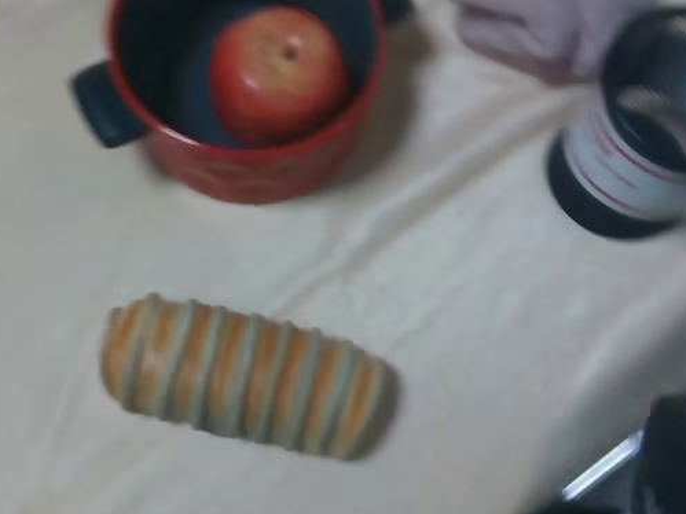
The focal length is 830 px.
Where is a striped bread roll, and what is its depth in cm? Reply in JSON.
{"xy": [228, 373], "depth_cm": 40.9}
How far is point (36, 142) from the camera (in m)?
0.497
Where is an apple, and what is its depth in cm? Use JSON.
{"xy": [279, 76], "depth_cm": 42.9}
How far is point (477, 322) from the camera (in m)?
0.460
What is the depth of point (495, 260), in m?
0.472
